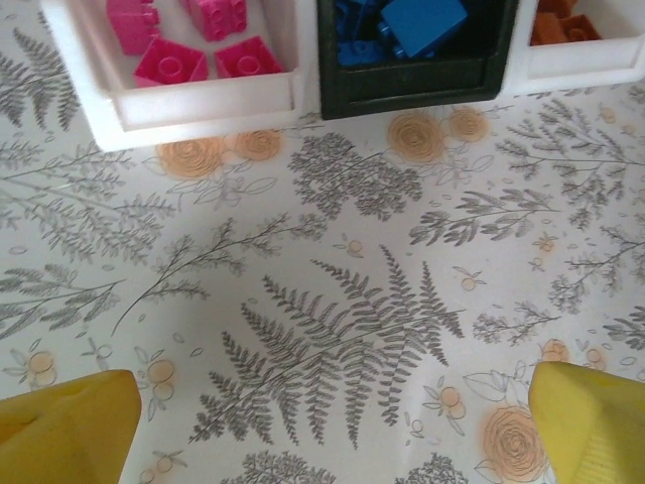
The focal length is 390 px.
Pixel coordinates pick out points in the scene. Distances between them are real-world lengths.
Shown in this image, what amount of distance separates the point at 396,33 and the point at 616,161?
0.194 metres

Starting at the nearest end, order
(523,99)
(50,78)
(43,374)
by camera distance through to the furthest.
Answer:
(43,374), (50,78), (523,99)

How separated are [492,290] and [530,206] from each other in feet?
0.227

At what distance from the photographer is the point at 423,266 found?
239 millimetres

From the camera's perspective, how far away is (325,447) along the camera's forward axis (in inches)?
7.89

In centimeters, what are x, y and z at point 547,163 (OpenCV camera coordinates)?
(15.8, -5.6, 27.7)

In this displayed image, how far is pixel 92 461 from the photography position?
0.256 ft

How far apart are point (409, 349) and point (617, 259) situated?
0.161 meters

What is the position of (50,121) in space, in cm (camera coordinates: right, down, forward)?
(-16.5, -7.3, 23.3)

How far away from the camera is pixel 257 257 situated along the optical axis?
0.226 m

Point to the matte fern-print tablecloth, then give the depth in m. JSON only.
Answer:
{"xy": [343, 304], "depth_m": 0.225}

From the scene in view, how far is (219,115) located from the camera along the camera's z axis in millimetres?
209

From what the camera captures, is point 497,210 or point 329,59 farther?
point 497,210

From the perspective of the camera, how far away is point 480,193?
0.857ft

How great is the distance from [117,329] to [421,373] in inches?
6.52

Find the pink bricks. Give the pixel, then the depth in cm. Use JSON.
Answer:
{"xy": [172, 63], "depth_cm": 22.8}

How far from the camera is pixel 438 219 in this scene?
250 millimetres

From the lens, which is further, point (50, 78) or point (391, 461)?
point (50, 78)

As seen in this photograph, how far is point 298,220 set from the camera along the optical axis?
236 mm
